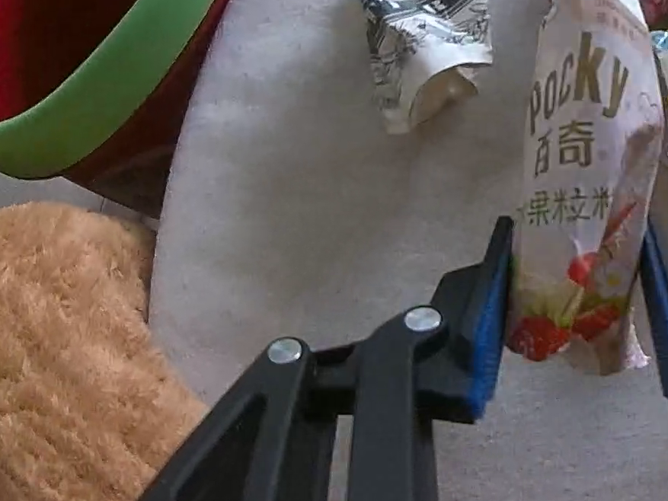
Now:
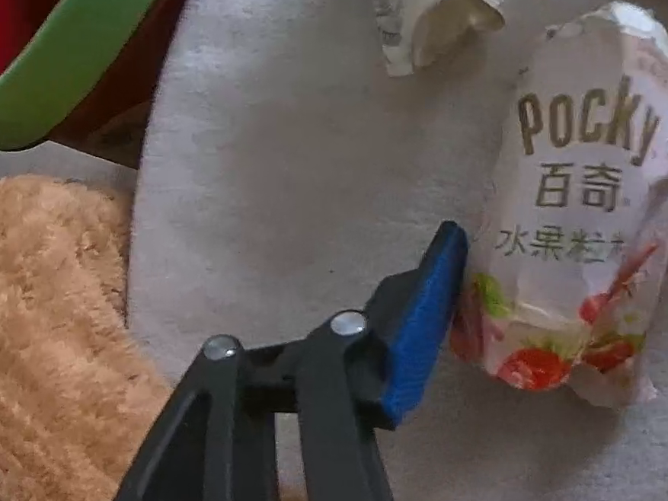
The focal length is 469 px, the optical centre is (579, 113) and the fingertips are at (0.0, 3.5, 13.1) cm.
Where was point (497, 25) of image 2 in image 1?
[471, 93]
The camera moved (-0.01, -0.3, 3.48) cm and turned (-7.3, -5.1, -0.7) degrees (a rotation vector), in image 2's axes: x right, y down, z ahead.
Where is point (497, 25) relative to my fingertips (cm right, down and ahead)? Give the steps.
Match in image 1: (471, 93)
Lens distortion: small
With the camera's turn undone = (471, 93) rotated by (7.3, 5.1, 0.7) degrees = (514, 32)
Shift in x = 514 − 497 = 17 px
Pixels from centre = 514 − 579 = -65 px
Depth = (focal length × move right − pixels from centre × move ahead) / shift = (469 × (-0.01) − (-65) × 3.48) / 17 = (-4.69 − (-226.2)) / 17 = 221.51 / 17 = 13.0 cm
Right of the camera = (x − centre x) × depth / focal length = (497 − 579) × 13.0 / 469 = -2.3 cm
Down from the camera = (y − centre y) × depth / focal length = (25 − 113) × 13.0 / 469 = -2.4 cm
Offset = (right, down, depth) − fingertips = (-2.3, -2.4, 13.0) − (0.0, 3.5, 13.1) = (-2.3, -5.9, -0.1) cm
Would closing now pinch that exact spot? no
